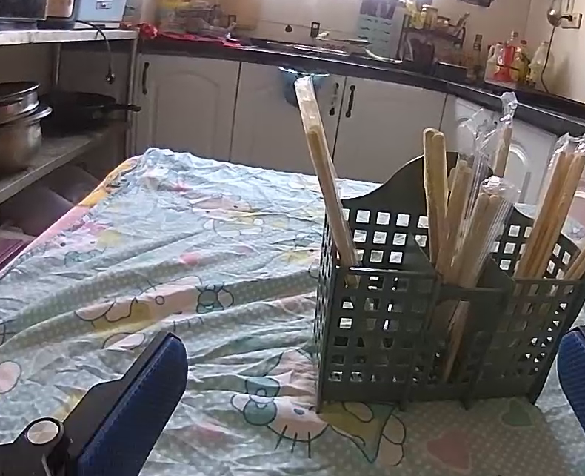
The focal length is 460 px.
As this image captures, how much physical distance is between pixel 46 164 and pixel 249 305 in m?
0.988

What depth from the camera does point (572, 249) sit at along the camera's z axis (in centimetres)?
27.8

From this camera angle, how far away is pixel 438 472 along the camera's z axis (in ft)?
0.785

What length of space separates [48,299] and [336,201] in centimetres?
26.1

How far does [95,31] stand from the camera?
48.02 inches

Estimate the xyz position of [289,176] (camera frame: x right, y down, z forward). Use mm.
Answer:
(-6, -99, 741)

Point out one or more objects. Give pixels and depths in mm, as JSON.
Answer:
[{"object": "green basket", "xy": [441, 328], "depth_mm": 270}, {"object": "table", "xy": [234, 276], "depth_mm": 434}]

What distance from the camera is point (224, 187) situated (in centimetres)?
64.8

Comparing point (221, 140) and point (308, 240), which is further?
point (221, 140)

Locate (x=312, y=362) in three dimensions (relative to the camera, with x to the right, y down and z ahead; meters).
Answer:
(0.013, 0.092, 0.333)

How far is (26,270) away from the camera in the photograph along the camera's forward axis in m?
0.383

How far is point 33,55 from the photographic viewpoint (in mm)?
1454

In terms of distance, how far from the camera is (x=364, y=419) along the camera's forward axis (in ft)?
0.923

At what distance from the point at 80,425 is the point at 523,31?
8.370 ft

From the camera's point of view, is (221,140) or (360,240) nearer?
(360,240)

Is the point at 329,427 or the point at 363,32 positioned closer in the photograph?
the point at 329,427

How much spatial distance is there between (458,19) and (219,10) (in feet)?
3.893

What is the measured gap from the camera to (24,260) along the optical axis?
1.312ft
